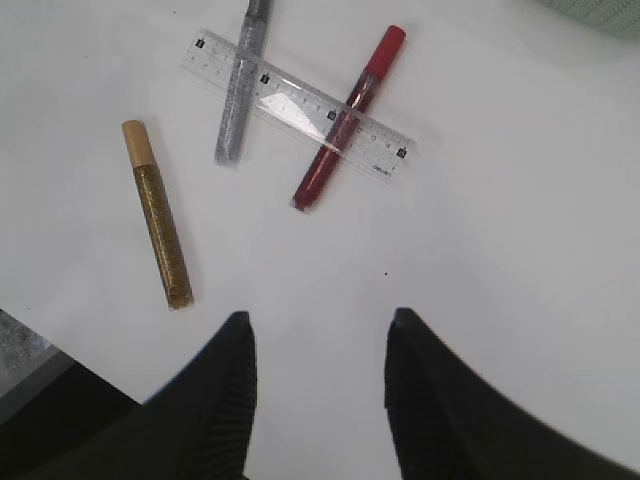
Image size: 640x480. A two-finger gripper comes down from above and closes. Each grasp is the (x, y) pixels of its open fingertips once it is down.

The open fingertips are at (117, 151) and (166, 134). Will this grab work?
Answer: No

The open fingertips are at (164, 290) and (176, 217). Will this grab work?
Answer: No

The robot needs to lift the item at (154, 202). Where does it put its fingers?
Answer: [[136, 221], [185, 205]]

